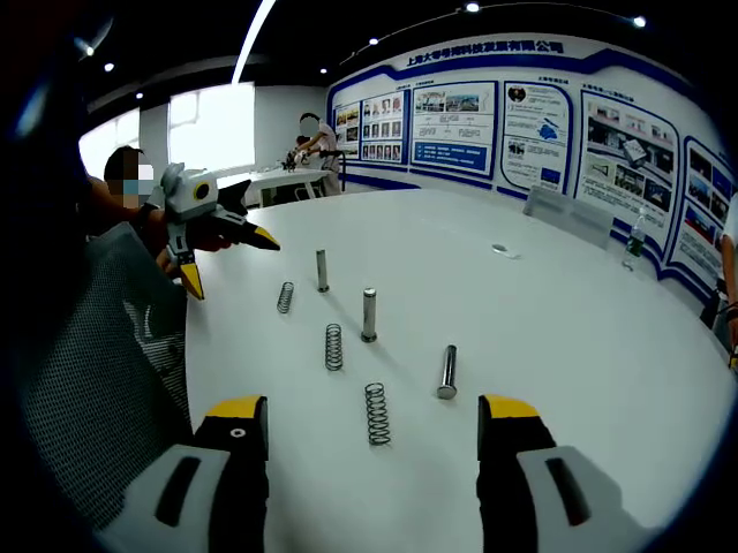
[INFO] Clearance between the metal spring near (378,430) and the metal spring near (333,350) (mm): 34
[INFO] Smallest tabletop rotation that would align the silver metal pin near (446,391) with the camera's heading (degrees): 13
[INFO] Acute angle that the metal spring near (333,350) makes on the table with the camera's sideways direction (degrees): 83
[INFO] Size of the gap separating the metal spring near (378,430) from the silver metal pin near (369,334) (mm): 54
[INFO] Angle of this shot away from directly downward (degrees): 61
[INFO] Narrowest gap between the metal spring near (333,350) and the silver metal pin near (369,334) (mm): 21
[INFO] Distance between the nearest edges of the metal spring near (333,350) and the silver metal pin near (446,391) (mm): 90
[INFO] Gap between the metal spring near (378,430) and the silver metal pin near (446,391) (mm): 43
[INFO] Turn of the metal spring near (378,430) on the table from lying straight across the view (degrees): 87
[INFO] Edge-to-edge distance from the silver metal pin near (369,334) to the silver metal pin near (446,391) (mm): 72
